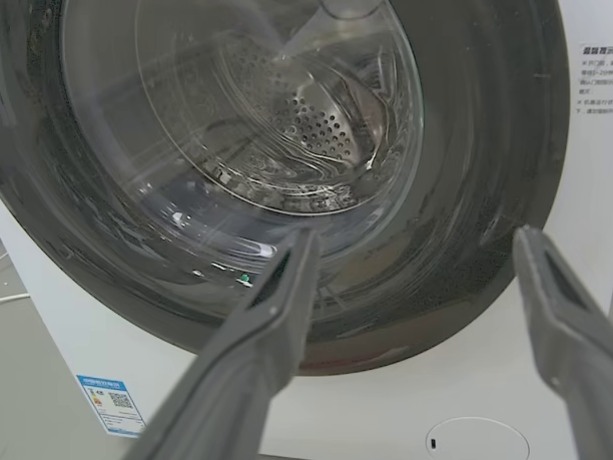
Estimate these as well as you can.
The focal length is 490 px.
[INFO] camera-to-spot at (x=261, y=165) distance: 19.4 inches
[INFO] the spot at (x=127, y=56) or the spot at (x=599, y=96) in front: the spot at (x=599, y=96)
[INFO] z offset the spot at (x=430, y=392) from the spot at (x=298, y=49): 3.9 inches
[INFO] the perforated steel drum at (x=290, y=119) distance to camera: 17.9 inches
